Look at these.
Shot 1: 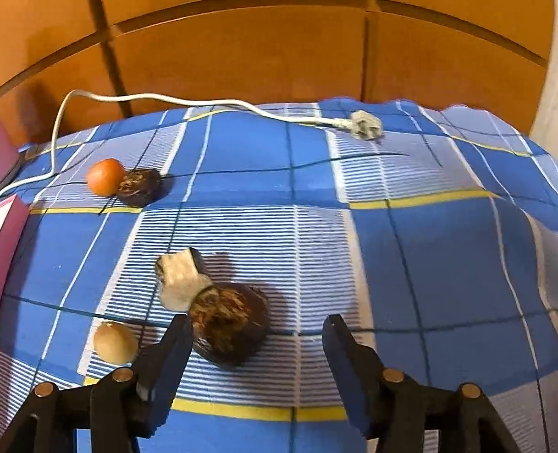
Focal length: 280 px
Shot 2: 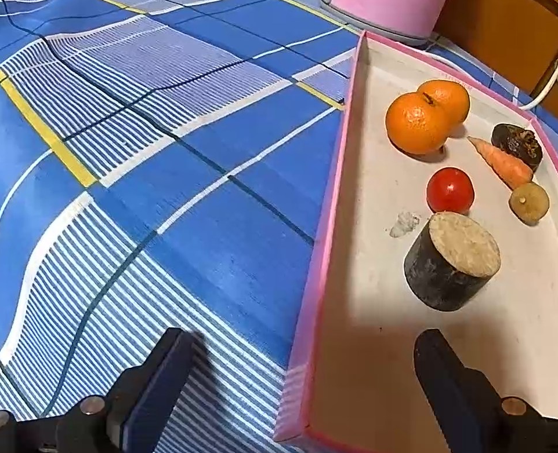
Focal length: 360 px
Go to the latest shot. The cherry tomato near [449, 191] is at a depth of 164 mm.
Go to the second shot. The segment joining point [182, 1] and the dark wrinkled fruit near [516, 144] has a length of 352 mm.
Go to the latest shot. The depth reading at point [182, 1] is 318 mm.
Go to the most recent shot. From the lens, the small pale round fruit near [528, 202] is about 191 mm away.
